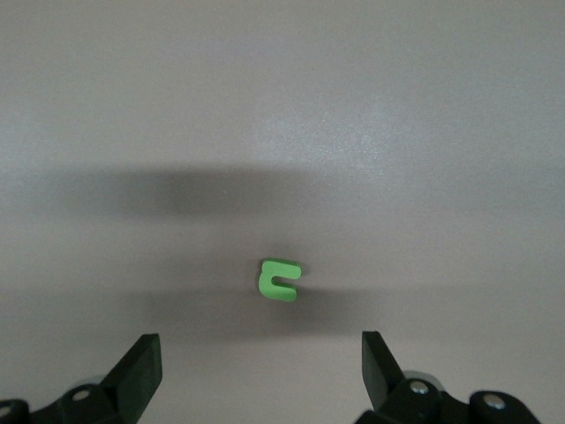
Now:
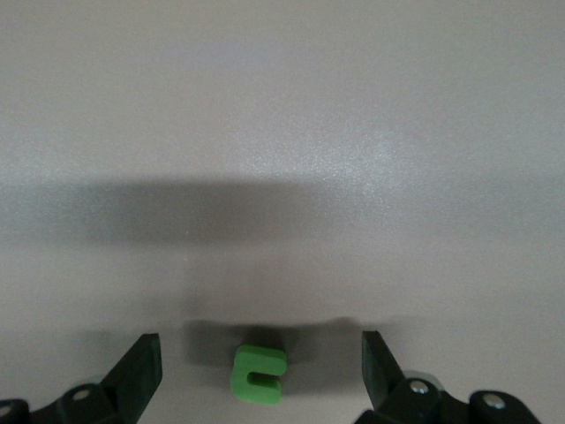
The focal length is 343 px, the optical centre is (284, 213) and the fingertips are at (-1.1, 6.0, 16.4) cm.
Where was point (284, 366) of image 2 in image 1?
[299, 271]
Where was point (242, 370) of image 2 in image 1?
[267, 274]
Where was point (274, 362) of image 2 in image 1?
[292, 269]
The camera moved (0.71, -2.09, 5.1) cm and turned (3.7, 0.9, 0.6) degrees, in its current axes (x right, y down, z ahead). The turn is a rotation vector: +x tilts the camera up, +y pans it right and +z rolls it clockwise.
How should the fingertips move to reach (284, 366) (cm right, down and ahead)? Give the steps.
Same point in image 1: (299, 271)
Lens distortion: small
Corrected for the turn = (299, 271) rotated by (-3.7, -0.9, -0.6) degrees = (294, 294)
Shift in y = 294 − 366 = -72 px
Pixels from centre = 294 − 213 = 81 px
Depth = (focal length × move down − pixels from centre × move ahead) / shift = (343 × (-2.09) − 81 × 5.1) / (-72) = (-716.87 − 413.1) / (-72) = -1129.97 / (-72) = 15.7 cm
Right of the camera = (x − centre x) × depth / focal length = (284 − 284) × 15.7 / 343 = 0.0 cm
Down from the camera = (y − centre y) × depth / focal length = (366 − 213) × 15.7 / 343 = 7.0 cm
Offset = (right, down, depth) − fingertips = (0.0, 7.0, 15.7) − (-1.1, 6.0, 16.4) = (1.1, 1.0, -0.7) cm
If I closed now, would that point be between the fingertips? yes
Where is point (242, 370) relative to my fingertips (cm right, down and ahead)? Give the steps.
Same point in image 1: (267, 274)
Lens distortion: small
Corrected for the turn = (267, 274) rotated by (-3.7, -0.9, -0.6) degrees = (262, 297)
Shift in y = 297 − 370 = -73 px
Pixels from centre = 297 − 213 = 84 px
Depth = (focal length × move down − pixels from centre × move ahead) / shift = (343 × (-2.09) − 84 × 5.1) / (-73) = (-716.87 − 428.4) / (-73) = -1145.27 / (-73) = 15.7 cm
Right of the camera = (x − centre x) × depth / focal length = (242 − 284) × 15.7 / 343 = -1.9 cm
Down from the camera = (y − centre y) × depth / focal length = (370 − 213) × 15.7 / 343 = 7.2 cm
Offset = (right, down, depth) − fingertips = (-1.9, 7.2, 15.7) − (-1.1, 6.0, 16.4) = (-0.8, 1.2, -0.7) cm
If I closed now, would that point be between the fingertips? maybe
